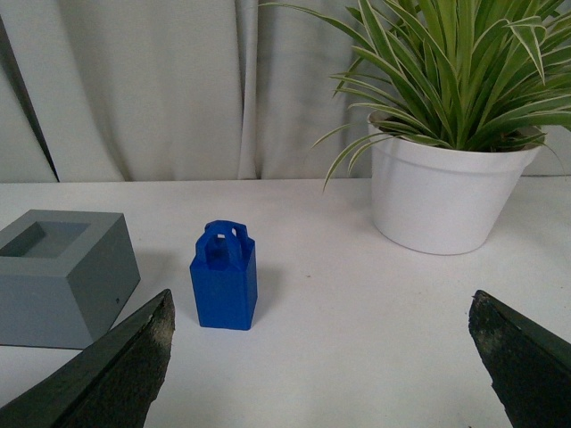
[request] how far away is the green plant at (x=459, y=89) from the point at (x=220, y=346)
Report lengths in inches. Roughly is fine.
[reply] About 13 in.
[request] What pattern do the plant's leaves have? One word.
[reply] Striped
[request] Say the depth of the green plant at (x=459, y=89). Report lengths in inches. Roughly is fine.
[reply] About 14 in.
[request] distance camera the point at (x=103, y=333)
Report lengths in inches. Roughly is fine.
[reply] About 12 in.
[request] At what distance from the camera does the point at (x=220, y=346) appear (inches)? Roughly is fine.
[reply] About 12 in.
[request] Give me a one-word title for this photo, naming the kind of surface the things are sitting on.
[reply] Tabletop
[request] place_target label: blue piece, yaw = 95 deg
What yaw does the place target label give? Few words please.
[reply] 95 deg
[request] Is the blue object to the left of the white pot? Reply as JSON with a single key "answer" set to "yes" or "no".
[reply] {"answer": "yes"}
